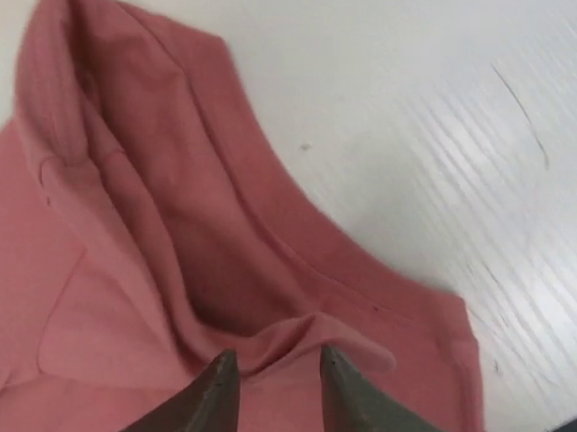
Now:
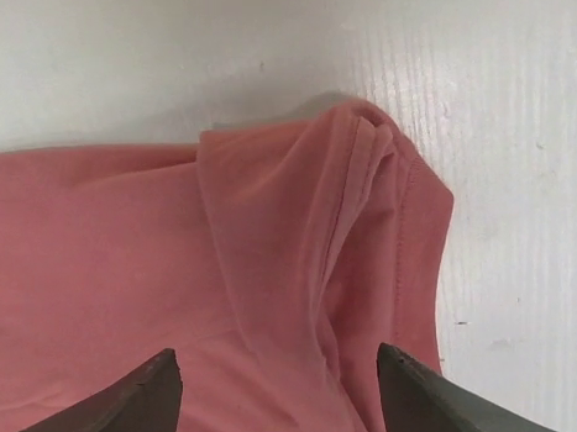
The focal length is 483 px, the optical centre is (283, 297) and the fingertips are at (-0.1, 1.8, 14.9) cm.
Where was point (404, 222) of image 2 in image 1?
[189, 77]
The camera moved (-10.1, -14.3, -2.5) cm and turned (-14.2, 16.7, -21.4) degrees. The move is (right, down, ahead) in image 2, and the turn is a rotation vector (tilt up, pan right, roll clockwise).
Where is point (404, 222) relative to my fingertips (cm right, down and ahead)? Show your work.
Match in image 1: (189, 77)
Lens distortion: small
Corrected for the turn = (189, 77) rotated by (14.2, -16.7, 21.4) degrees = (142, -174)
Parallax in y = -174 - 222 = -396 px
Pixels from centre = -174 - 297 = -471 px
Depth = (focal length · move down - pixels from centre · move ahead) / parallax = (483 · (-14.3) - (-471) · (-2.5)) / (-396) = (-6906.9 - 1177.5) / (-396) = -8084.4 / (-396) = 20.4 cm
Right of the camera = (x - centre x) · depth / focal length = (404 - 283) · 20.4 / 483 = 5.1 cm
Down from the camera = (y - centre y) · depth / focal length = (222 - 297) · 20.4 / 483 = -3.2 cm
Offset = (right, down, depth) - fingertips = (5.1, -3.2, 20.4) - (-0.1, 1.8, 14.9) = (5.2, -5.0, 5.5) cm
Between the fingers? no
